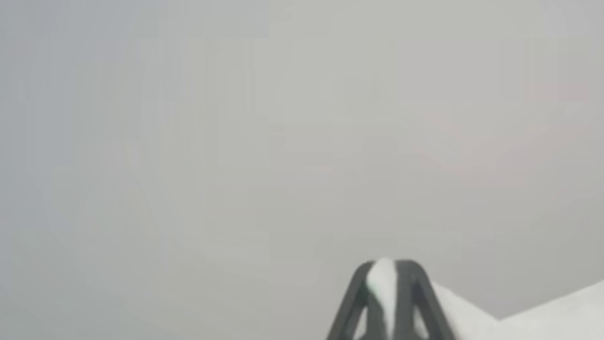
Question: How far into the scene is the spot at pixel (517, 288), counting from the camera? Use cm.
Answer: 40.3 cm

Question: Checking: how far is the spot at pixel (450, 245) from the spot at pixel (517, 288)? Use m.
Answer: 0.080 m

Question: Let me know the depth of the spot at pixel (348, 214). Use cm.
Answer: 38.2 cm

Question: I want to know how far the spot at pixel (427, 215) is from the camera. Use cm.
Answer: 37.8 cm

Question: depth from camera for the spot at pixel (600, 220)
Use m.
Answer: 0.370 m

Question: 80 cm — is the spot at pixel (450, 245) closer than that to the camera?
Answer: yes

